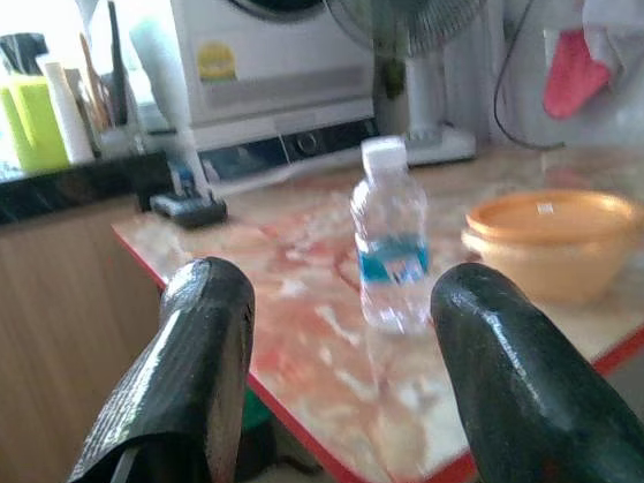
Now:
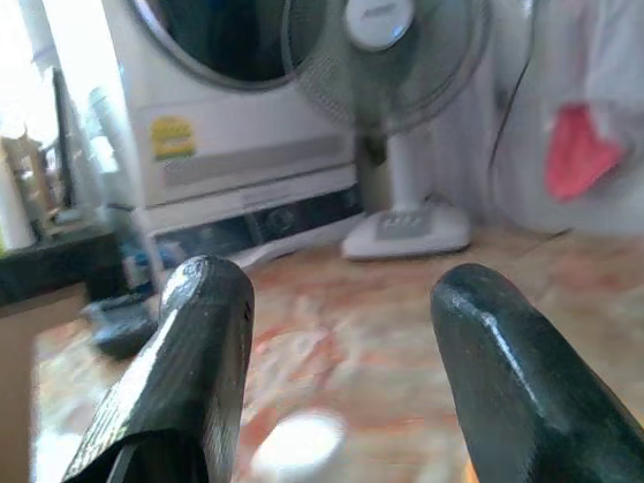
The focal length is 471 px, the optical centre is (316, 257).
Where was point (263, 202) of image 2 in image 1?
[292, 127]
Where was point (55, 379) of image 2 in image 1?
[144, 242]
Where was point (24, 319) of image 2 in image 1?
[89, 222]
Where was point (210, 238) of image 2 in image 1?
[246, 155]
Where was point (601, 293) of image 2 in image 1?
[580, 176]
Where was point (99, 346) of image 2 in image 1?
[175, 218]
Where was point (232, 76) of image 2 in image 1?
[267, 6]
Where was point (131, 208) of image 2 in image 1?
[178, 129]
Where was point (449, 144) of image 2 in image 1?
[461, 72]
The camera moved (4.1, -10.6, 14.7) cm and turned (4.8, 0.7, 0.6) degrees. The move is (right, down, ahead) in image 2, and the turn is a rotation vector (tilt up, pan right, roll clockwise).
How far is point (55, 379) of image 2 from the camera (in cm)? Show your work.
Match in image 1: (144, 242)
Lens distortion: small
Without the rotation = (144, 242) rotated by (-4.8, -0.7, -0.6) degrees = (137, 283)
Shift in y = 283 − 379 = -96 px
Pixels from centre = 283 − 257 = 26 px
Depth = (focal length × move down − pixels from centre × move ahead) ÷ shift = (471 × (-10.6) − 26 × 14.7) ÷ (-96) = (-4992.6 − 382.2) ÷ (-96) = -5374.8 ÷ (-96) = 56.0 cm
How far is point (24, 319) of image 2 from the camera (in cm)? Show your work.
Match in image 1: (89, 222)
Lens distortion: small
Without the rotation = (89, 222) rotated by (-4.8, -0.7, -0.6) degrees = (82, 264)
Shift in x = 82 − 24 = 58 px
Pixels from centre = 82 − 316 = -234 px
Depth = (focal length × move right − pixels from centre × move ahead) ÷ shift = (471 × 4.1 − (-234) × 14.7) ÷ 58 = (1931.1 − (-3439.8)) ÷ 58 = 5370.9 ÷ 58 = 92.6 cm
